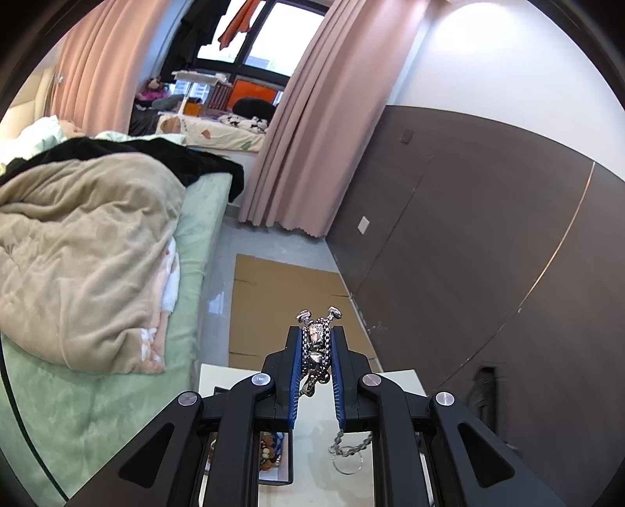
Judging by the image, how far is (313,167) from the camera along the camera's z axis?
1.467 m

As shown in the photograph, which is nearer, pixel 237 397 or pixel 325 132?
pixel 237 397

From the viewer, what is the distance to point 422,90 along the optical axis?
3.452 feet

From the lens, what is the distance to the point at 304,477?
0.237 meters

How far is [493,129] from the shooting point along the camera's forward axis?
620 millimetres

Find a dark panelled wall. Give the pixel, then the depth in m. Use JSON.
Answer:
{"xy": [488, 242], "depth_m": 0.659}

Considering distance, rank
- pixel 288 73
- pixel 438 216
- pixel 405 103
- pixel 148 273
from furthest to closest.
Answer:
pixel 288 73
pixel 405 103
pixel 438 216
pixel 148 273

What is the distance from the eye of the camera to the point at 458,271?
0.770 m

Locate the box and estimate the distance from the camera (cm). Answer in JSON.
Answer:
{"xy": [279, 474], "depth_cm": 22.3}

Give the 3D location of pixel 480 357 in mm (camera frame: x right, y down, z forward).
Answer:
(537, 277, 607)

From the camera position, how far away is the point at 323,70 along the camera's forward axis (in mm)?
1057

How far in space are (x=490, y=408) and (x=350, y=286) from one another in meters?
1.297

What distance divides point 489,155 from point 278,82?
6.747 feet

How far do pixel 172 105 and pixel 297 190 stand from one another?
1303mm

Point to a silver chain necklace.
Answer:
[318, 345]

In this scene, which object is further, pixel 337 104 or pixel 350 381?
pixel 337 104

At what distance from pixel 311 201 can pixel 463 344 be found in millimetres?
1316

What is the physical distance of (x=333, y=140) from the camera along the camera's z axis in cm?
139.0

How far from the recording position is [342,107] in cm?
125.0

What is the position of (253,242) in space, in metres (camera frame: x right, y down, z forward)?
(-0.392, -0.184, 1.508)
